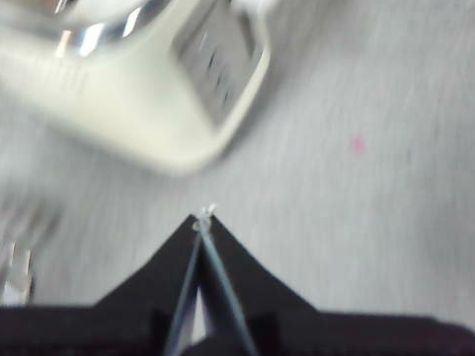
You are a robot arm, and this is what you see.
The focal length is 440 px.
Question: Left of the end effector or right of it, where's the toaster @ column 145, row 58? Reply in plain English.
Answer: My answer: left.

Question: How far above or below the gripper's pointing line is the toaster @ column 145, row 58 in the wrist camera image? (Unit: cm) Reply in plain English.
Answer: 2.6 centimeters up in the wrist view.

Question: Please tell me the depth of the toaster @ column 145, row 58 as seen from the camera. (Unit: cm) Reply in plain English.
Answer: About 23.7 centimeters from the camera.

